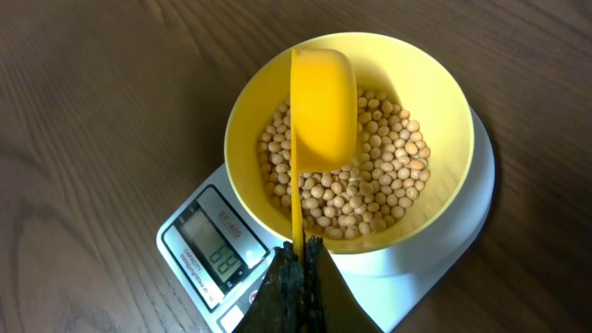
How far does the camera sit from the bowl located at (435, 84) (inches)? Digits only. 6.1
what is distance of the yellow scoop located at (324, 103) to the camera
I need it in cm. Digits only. 12.5
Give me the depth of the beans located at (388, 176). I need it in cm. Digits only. 16.8
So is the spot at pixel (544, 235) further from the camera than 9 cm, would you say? Yes
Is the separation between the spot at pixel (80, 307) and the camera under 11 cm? No
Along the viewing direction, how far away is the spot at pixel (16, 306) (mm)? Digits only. 236
